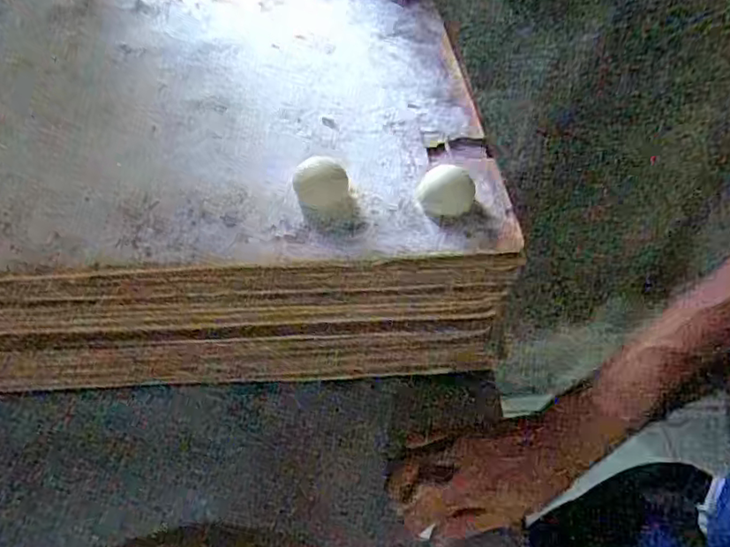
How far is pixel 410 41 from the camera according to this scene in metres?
0.64

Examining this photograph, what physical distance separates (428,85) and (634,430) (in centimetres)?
35.4

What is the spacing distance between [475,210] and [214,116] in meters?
0.26

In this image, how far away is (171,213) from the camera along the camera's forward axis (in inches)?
18.39

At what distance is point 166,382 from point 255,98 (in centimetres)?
28.1

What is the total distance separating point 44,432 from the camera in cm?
51.7

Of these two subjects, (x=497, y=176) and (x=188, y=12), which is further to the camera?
(x=188, y=12)

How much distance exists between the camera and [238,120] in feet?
1.79

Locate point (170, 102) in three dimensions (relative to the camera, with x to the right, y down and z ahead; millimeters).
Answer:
(-186, -164, 556)

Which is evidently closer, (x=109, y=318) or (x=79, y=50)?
(x=109, y=318)

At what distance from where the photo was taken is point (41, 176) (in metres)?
0.49

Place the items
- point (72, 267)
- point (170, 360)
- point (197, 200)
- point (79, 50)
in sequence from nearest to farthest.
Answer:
point (72, 267) → point (197, 200) → point (170, 360) → point (79, 50)

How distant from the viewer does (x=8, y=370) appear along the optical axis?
1.689ft

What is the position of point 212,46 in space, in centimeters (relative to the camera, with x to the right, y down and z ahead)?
(-16.3, -24.2, 62.0)

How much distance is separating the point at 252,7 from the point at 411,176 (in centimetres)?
33.7

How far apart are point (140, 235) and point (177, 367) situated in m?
0.14

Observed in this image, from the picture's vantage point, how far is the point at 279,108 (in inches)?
21.79

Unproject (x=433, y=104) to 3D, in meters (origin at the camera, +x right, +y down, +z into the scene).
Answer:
(0.065, -0.161, 0.571)

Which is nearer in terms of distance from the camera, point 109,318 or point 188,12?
point 109,318

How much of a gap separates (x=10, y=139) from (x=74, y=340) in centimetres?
20.2

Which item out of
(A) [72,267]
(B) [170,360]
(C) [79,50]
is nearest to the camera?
(A) [72,267]

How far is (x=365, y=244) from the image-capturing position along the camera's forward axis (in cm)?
45.4

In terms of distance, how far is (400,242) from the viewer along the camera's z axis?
0.46 meters
